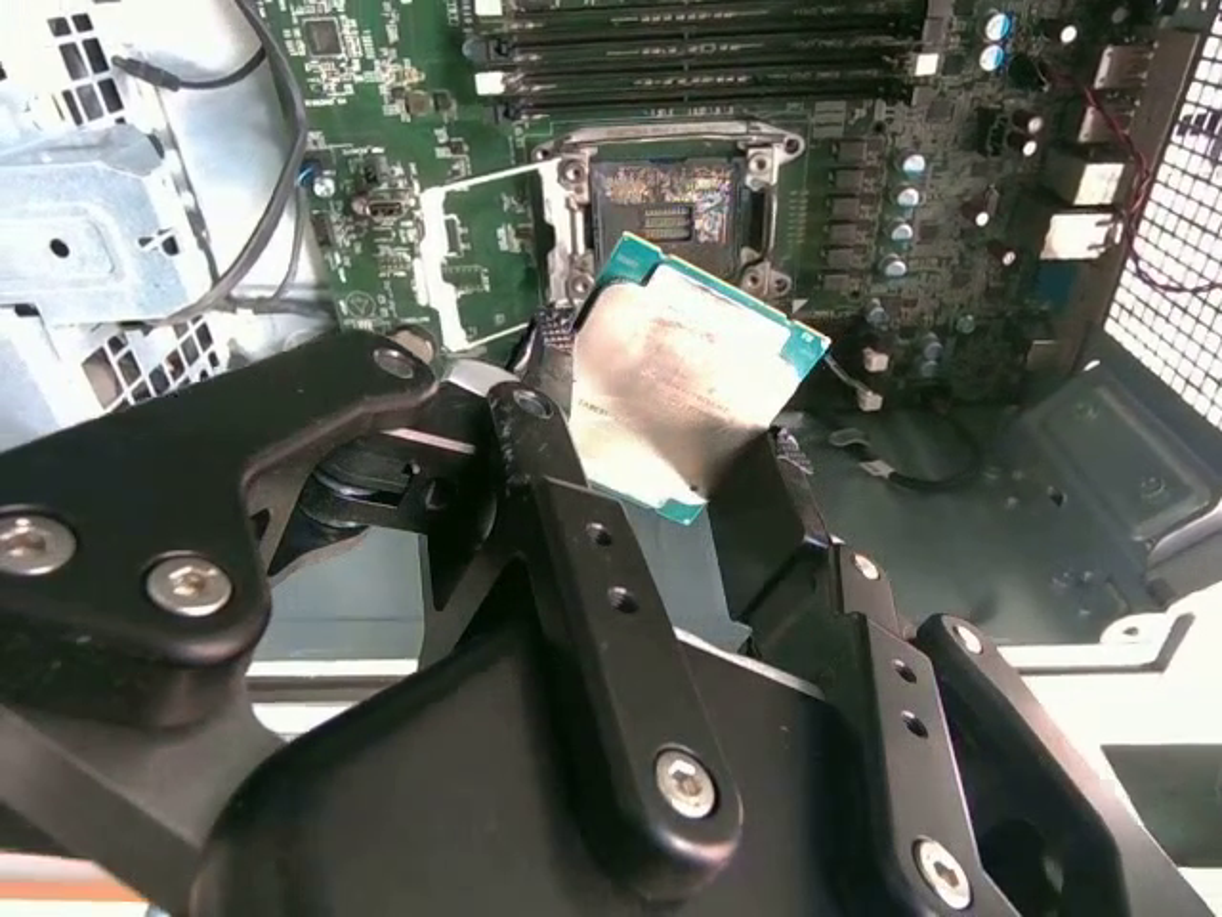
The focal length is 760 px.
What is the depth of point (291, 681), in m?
0.238
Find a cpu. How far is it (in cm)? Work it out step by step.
Pixel: (688, 373)
Edge pixels: (572, 336), (759, 433)
Span in pixels = sqrt((759 - 572)**2 + (433 - 336)**2) = 211 px
Real span ~ 4.1 cm
Depth = focal length * real span / span in pixels = 760 * 4.1 / 211 = 14.8 cm
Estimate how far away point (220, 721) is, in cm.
6.2
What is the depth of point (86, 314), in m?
0.240
